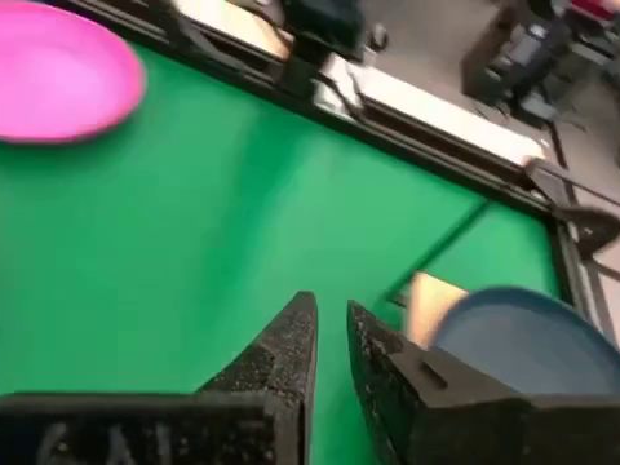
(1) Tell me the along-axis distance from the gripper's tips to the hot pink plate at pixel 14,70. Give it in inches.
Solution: 12.8
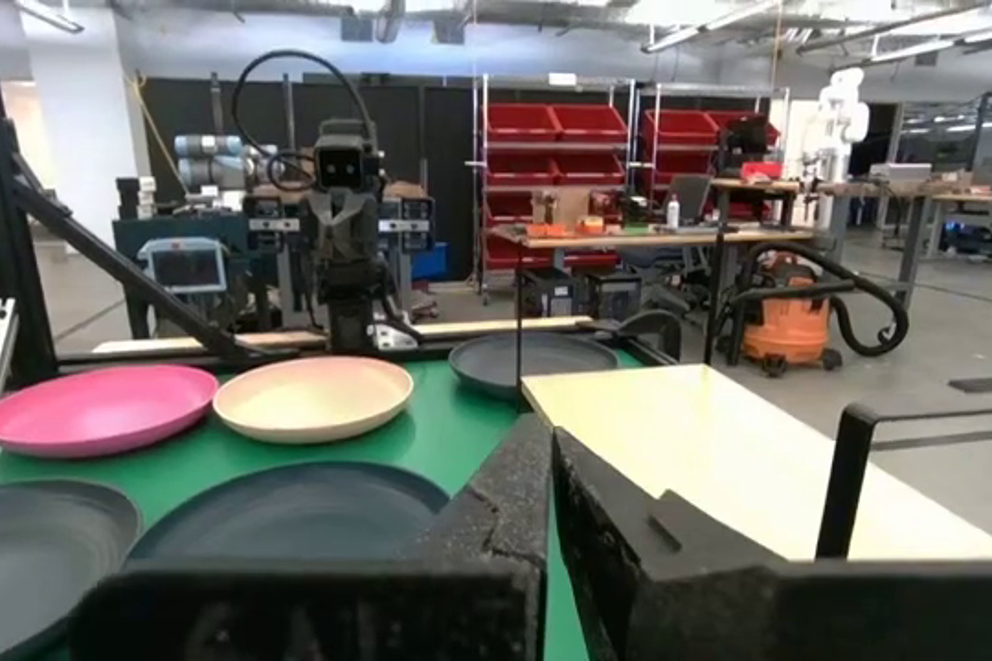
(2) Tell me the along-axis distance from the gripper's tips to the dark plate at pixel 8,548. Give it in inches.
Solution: 7.8
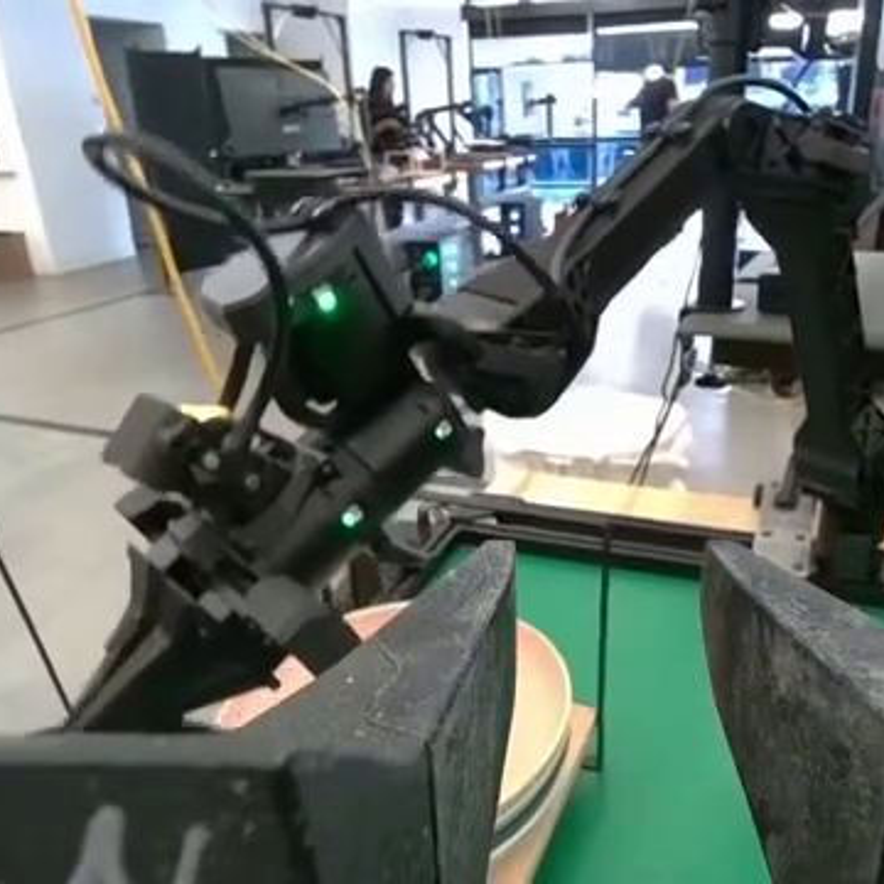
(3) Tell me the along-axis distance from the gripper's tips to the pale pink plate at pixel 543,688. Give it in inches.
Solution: 10.5
